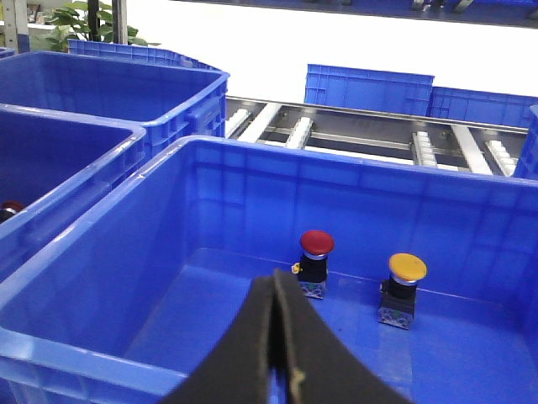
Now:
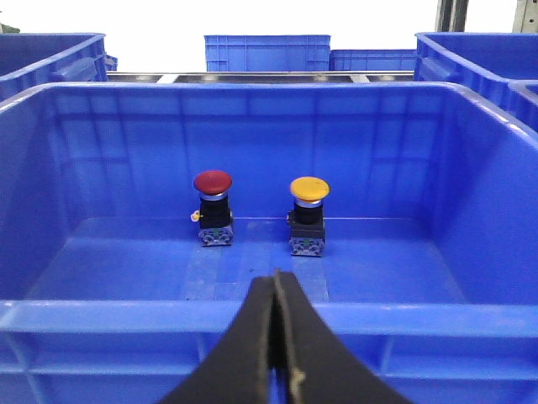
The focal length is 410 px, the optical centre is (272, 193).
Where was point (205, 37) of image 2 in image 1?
[308, 65]
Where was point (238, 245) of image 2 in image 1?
[329, 300]
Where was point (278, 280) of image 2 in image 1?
on the gripper
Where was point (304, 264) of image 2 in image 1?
[391, 334]
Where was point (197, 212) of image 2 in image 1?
[297, 264]
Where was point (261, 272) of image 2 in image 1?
[350, 334]
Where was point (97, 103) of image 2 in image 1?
[228, 158]
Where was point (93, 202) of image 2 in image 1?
[207, 235]
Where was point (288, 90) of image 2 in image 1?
[400, 171]
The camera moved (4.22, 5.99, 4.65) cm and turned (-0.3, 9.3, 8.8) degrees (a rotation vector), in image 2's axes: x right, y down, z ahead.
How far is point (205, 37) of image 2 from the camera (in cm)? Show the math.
Match in image 1: (308, 65)
Lens distortion: small
Corrected for the turn = (308, 65) rotated by (0.3, -9.3, -8.8) degrees = (221, 63)
Disparity in y = 63 - 37 = 26 px
Pixels from centre = 63 - 193 = -130 px
Depth = (focal length × move down - pixels from centre × move ahead) / disparity = (410 × 5.99 - (-130) × 4.65) / 26 = (2455.9 - (-604.5)) / 26 = 3060.4 / 26 = 117.7 cm
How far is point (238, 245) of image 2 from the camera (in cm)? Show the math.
Match in image 1: (329, 300)
Lens distortion: small
Corrected for the turn = (329, 300) rotated by (0.3, -9.3, -8.8) degrees = (278, 292)
Disparity in y = 292 - 245 = 47 px
Pixels from centre = 292 - 193 = 99 px
Depth = (focal length × move down - pixels from centre × move ahead) / disparity = (410 × 5.99 - 99 × 4.65) / 47 = (2455.9 - 460.35) / 47 = 1995.55 / 47 = 42.5 cm
